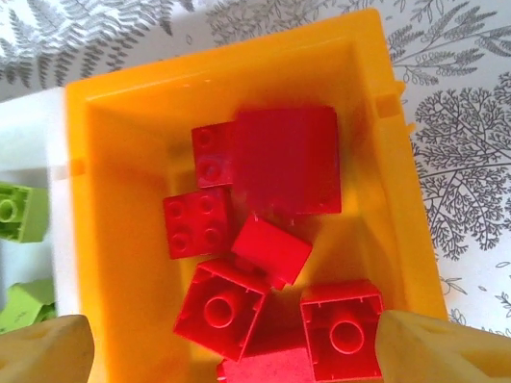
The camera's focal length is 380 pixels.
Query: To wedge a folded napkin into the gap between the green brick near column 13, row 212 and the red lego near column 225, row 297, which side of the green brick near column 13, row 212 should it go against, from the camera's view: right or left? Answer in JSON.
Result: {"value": "right"}
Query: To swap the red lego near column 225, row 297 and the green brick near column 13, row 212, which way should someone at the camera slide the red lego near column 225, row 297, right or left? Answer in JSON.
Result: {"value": "left"}
